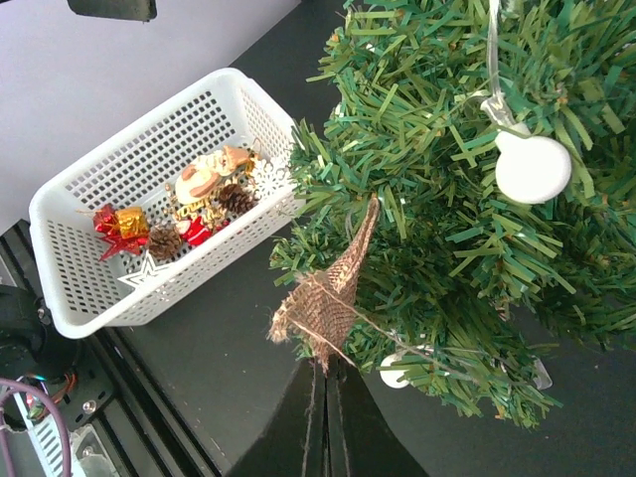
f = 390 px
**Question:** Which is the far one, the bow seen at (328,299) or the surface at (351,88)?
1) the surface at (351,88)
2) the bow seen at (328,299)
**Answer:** 1

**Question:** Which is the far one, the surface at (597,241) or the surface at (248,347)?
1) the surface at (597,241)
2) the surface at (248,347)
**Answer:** 2

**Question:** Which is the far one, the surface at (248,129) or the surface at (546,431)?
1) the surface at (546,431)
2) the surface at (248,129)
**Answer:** 2

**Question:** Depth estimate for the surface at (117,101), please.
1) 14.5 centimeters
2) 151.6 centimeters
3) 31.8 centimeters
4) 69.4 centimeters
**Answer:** 4

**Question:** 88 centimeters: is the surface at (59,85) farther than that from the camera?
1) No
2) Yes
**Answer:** 1

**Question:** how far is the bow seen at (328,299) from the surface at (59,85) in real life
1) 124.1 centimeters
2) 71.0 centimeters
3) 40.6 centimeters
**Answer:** 2

